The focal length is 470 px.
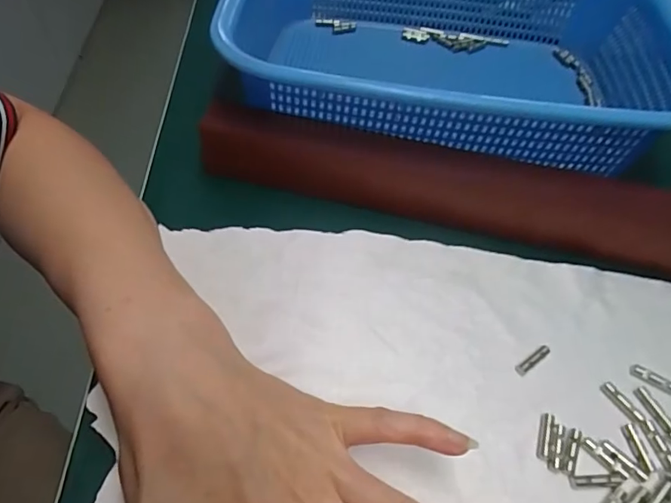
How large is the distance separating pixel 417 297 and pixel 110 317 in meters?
0.152

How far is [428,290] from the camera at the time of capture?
0.260 metres

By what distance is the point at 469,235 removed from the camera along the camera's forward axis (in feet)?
0.930

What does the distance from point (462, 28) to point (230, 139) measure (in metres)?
0.246

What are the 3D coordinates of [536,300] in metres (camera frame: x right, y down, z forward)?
(0.107, 0.026, 0.261)

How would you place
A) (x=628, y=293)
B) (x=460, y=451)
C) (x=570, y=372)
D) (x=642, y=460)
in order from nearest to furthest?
(x=460, y=451), (x=642, y=460), (x=570, y=372), (x=628, y=293)

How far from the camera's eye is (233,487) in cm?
16.0

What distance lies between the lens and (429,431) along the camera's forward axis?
185mm

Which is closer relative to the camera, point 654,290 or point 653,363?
point 653,363

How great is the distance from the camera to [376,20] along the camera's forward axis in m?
0.405

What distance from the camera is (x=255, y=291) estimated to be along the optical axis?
24.7 centimetres

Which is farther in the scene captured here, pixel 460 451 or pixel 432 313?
pixel 432 313

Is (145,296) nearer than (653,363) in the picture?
Yes

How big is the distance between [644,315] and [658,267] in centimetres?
3.4

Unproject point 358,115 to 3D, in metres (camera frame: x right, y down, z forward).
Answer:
(0.013, -0.078, 0.271)

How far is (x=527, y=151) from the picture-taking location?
11.05 inches

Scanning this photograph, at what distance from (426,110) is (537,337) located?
132 millimetres

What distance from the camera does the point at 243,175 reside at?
290 mm

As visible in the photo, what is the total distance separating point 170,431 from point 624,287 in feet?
0.808

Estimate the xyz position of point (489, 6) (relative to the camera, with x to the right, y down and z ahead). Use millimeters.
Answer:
(124, -199, 391)

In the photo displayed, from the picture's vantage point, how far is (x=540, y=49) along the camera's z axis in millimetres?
404

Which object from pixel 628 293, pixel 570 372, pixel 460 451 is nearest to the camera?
pixel 460 451

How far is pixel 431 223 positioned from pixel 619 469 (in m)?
0.148
